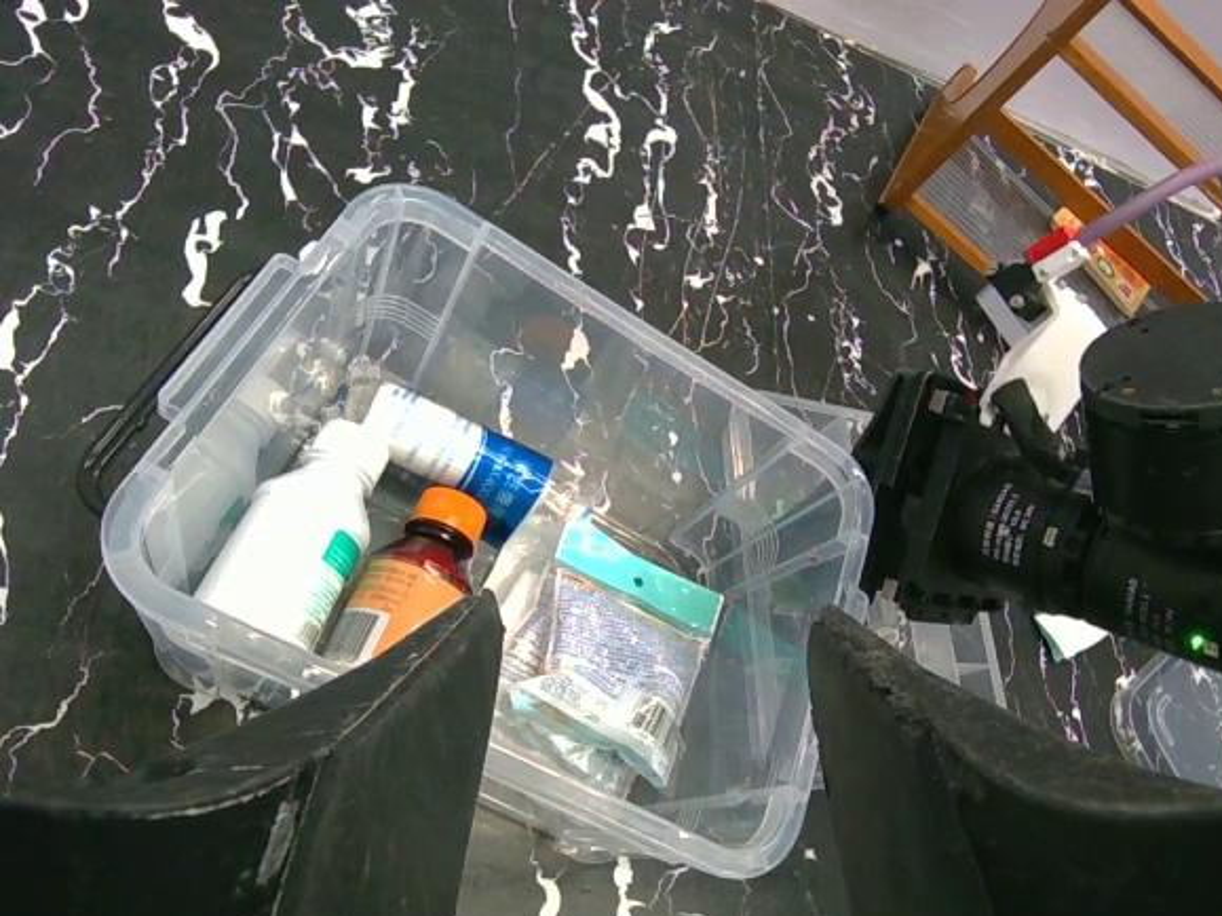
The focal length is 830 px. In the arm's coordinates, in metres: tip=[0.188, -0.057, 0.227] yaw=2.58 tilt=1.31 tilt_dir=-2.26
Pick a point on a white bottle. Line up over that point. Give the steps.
White bottle: at (279, 575)
Going straight down, the gripper lands at: (408, 752)
Gap right in the picture ≈ -0.059 m
Gap up in the picture ≈ 0.051 m
Picture right, in the arm's axes = (cos(yaw), sin(yaw)) = (cos(2.58), sin(2.58)) = (-0.846, 0.533)
Picture up, in the arm's axes = (-sin(yaw), cos(yaw)) = (-0.533, -0.846)
Move = gap right × picture right + gap up × picture up = -0.059 × (-0.846, 0.533) + 0.051 × (-0.533, -0.846) = (0.023, -0.075) m
New position = tip + move = (0.188, -0.057) + (0.023, -0.075) = (0.211, -0.132) m
Length of the move = √(0.023² + (-0.075)²) = 0.078 m
Lined up before moving (within 0.02 m)? 0.078 ≥ 0.02, so no
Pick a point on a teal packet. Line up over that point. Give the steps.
Teal packet: at (636, 623)
Going straight down, the gripper lands at: (408, 752)
Gap right in the picture ≈ 0.077 m
Gap up in the picture ≈ 0.052 m
Picture right, in the arm's axes = (cos(yaw), sin(yaw)) = (cos(2.58), sin(2.58)) = (-0.846, 0.533)
Picture up, in the arm's axes = (-sin(yaw), cos(yaw)) = (-0.533, -0.846)
Move = gap right × picture right + gap up × picture up = 0.077 × (-0.846, 0.533) + 0.052 × (-0.533, -0.846) = (-0.093, -0.003) m
New position = tip + move = (0.188, -0.057) + (-0.093, -0.003) = (0.095, -0.060) m
Length of the move = √((-0.093)² + (-0.003)²) = 0.093 m
Lined up before moving (within 0.02 m)? 0.093 ≥ 0.02, so no
